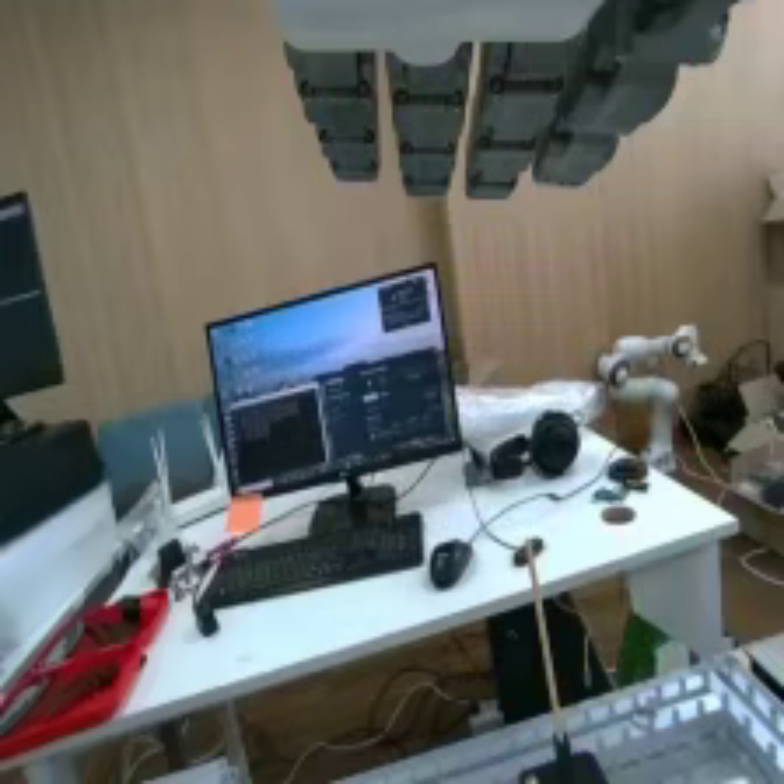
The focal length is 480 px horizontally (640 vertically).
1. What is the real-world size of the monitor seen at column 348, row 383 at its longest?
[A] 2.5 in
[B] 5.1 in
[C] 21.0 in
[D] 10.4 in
C
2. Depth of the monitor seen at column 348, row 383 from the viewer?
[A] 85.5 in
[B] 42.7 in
B
